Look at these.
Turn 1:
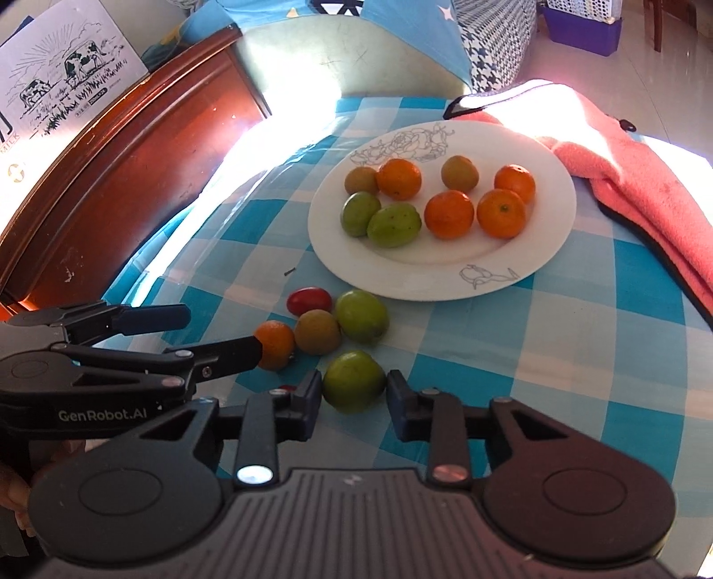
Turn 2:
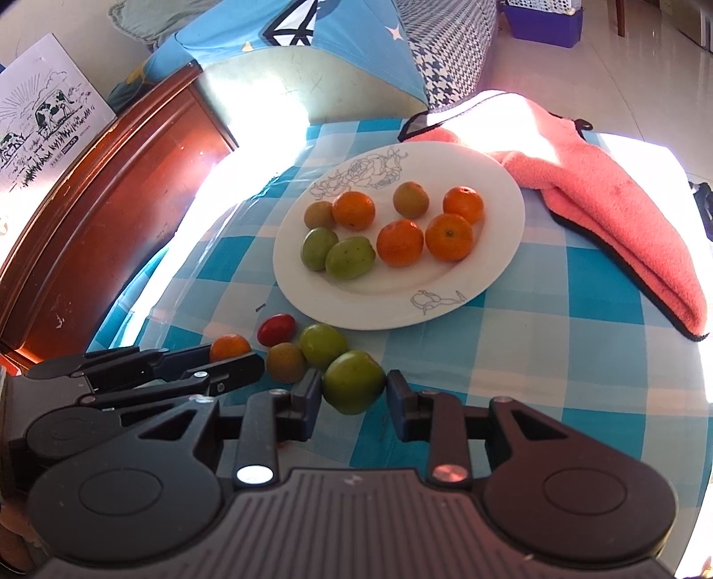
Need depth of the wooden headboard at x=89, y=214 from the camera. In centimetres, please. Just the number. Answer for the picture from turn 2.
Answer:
30.5
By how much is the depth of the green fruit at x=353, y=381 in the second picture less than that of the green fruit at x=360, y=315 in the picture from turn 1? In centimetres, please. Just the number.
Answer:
5.0
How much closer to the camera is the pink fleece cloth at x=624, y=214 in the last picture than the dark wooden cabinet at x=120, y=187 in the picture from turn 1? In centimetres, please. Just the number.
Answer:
15.5
